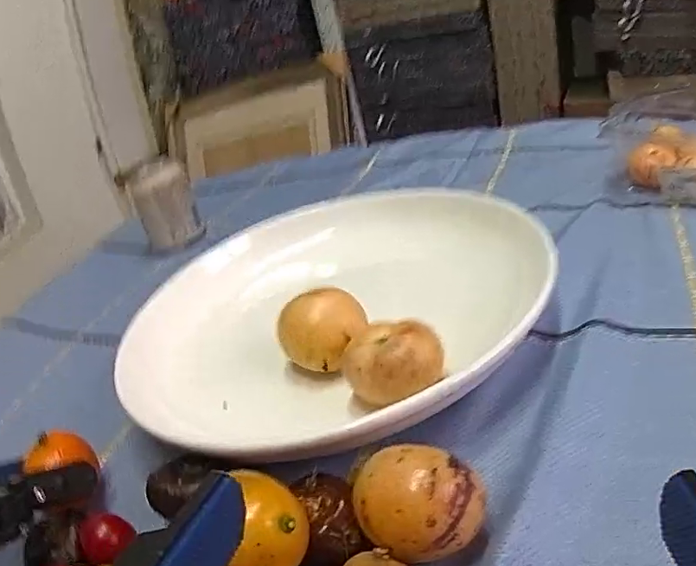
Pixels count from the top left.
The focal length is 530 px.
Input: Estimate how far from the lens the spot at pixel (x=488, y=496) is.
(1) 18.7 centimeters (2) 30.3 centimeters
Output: (1)
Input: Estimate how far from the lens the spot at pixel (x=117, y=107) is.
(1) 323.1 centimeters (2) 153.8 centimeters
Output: (2)
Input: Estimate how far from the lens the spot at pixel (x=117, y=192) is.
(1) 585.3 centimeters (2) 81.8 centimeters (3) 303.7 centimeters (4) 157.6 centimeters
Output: (4)
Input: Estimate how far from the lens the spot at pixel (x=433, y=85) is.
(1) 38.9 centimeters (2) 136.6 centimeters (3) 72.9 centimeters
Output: (2)
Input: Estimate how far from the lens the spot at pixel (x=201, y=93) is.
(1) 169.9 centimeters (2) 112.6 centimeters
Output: (1)
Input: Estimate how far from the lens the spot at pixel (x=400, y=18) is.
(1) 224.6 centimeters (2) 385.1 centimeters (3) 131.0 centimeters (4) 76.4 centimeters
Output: (3)
